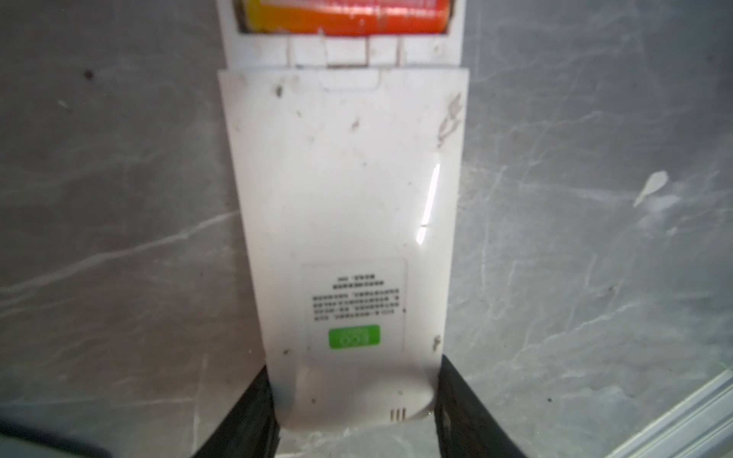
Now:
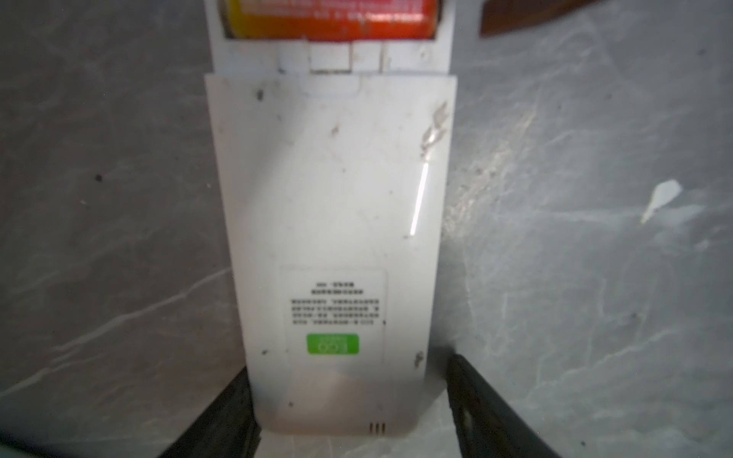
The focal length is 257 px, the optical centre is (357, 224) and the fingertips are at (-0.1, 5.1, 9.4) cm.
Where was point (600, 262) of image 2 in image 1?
[595, 238]
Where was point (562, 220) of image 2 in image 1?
[574, 195]
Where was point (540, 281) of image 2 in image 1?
[545, 251]
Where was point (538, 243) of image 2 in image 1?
[551, 215]
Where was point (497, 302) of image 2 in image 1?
[506, 268]
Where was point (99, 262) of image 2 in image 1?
[76, 184]
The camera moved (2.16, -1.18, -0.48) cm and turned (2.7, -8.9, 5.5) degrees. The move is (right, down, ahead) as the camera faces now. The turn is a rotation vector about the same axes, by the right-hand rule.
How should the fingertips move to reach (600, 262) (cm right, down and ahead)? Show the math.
Same point in image 1: (595, 238)
Lens distortion: small
Corrected for the turn = (595, 238) rotated by (-2.7, 8.9, -5.5) degrees = (684, 225)
Disparity in x = 684 - 600 = 84 px
Pixels from centre = 684 - 357 = 327 px
Depth = (focal length × move right - pixels from centre × move ahead) / disparity = (257 × 2.16 - 327 × (-0.48)) / 84 = (555.12 - (-156.96)) / 84 = 712.08 / 84 = 8.5 cm
Right of the camera = (x - centre x) × depth / focal length = (600 - 357) × 8.5 / 257 = 8.0 cm
Down from the camera = (y - centre y) × depth / focal length = (262 - 224) × 8.5 / 257 = 1.3 cm
From the fingertips = (right, down, depth) - fingertips = (8.0, 1.3, 8.5) - (-0.1, 5.1, 9.4) = (8.1, -3.8, -0.9) cm
Between the fingers? no
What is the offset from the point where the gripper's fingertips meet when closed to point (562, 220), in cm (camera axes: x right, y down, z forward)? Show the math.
Same point in image 1: (574, 195)
Lens distortion: small
Corrected for the turn = (574, 195) rotated by (-2.7, 8.9, -5.5) degrees = (647, 177)
Disparity in x = 647 - 562 = 85 px
Pixels from centre = 647 - 357 = 290 px
Depth = (focal length × move right - pixels from centre × move ahead) / disparity = (257 × 2.16 - 290 × (-0.48)) / 85 = (555.12 - (-139.2)) / 85 = 694.32 / 85 = 8.2 cm
Right of the camera = (x - centre x) × depth / focal length = (562 - 357) × 8.2 / 257 = 6.5 cm
Down from the camera = (y - centre y) × depth / focal length = (220 - 224) × 8.2 / 257 = -0.1 cm
From the fingertips = (right, down, depth) - fingertips = (6.5, -0.1, 8.2) - (-0.1, 5.1, 9.4) = (6.6, -5.2, -1.2) cm
Between the fingers? no
